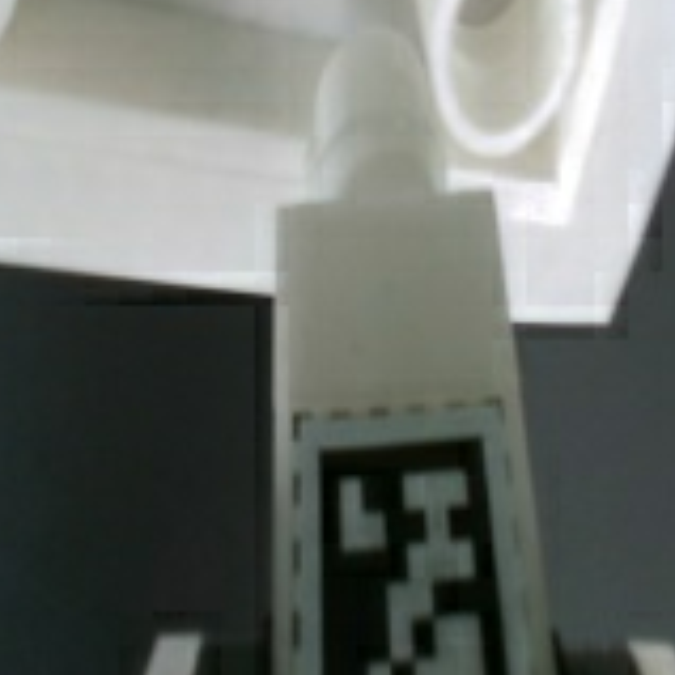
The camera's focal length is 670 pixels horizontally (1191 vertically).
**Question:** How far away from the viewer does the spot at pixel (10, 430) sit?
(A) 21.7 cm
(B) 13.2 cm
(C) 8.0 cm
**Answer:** (A)

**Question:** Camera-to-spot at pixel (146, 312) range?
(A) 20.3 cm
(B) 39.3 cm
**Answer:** (A)

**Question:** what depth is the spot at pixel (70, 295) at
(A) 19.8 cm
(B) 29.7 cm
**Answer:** (A)

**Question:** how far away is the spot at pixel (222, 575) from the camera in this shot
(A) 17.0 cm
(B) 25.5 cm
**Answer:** (B)

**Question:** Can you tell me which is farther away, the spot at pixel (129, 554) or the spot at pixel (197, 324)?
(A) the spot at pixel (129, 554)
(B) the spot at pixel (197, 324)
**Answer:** (A)

